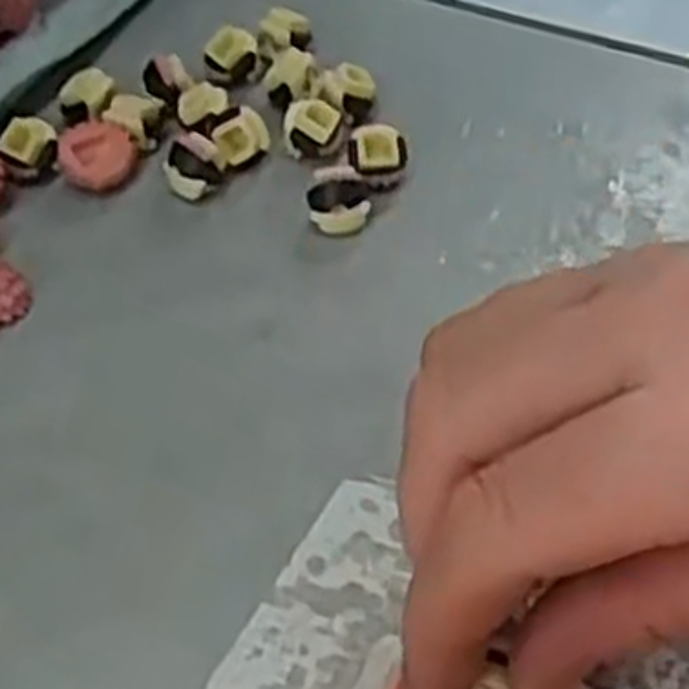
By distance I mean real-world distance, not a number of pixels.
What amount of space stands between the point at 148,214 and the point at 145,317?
0.04 m

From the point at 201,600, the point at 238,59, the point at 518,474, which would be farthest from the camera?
the point at 238,59

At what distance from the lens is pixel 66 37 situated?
0.39 m

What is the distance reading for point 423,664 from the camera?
21.9 cm

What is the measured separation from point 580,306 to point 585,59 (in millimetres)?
198

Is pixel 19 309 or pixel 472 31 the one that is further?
pixel 472 31

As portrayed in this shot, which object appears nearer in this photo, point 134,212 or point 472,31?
point 134,212

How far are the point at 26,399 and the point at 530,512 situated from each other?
0.15m

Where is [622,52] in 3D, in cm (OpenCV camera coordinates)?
(8.6, -9.1, 39.5)

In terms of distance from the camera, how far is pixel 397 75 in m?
0.40

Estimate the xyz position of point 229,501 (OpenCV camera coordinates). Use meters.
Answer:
(-0.025, 0.035, 0.284)

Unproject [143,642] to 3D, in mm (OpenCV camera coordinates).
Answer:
(-40, 60, 259)

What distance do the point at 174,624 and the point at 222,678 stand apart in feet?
0.05

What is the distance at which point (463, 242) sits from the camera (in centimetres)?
34.0

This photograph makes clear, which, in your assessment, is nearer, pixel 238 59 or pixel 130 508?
pixel 130 508

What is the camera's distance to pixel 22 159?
0.35 meters

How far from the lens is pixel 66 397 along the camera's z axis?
0.31 m

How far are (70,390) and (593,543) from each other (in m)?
0.15

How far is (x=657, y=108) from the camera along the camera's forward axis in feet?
1.24

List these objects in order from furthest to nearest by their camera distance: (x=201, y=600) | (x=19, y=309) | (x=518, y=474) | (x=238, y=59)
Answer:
(x=238, y=59) > (x=19, y=309) > (x=201, y=600) > (x=518, y=474)

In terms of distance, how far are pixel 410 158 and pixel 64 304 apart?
0.10m

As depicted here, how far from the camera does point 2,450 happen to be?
29.6cm

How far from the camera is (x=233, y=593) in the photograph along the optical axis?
0.875 ft
